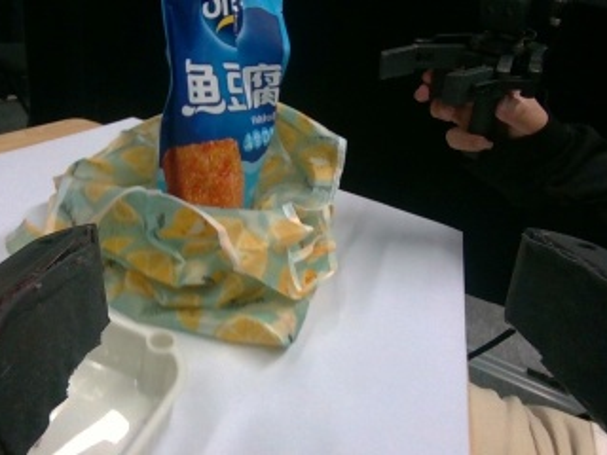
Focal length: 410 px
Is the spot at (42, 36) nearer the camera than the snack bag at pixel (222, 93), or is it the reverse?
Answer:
That's the snack bag at pixel (222, 93).
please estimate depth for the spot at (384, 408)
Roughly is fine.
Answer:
I'd estimate 26 cm.
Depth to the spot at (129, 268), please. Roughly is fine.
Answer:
It's roughly 27 cm from the lens.
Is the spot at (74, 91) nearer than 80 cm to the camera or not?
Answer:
No.
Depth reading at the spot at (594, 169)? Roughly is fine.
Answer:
That's 42 cm.
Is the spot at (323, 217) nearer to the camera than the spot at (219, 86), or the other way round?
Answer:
That's the spot at (219, 86).
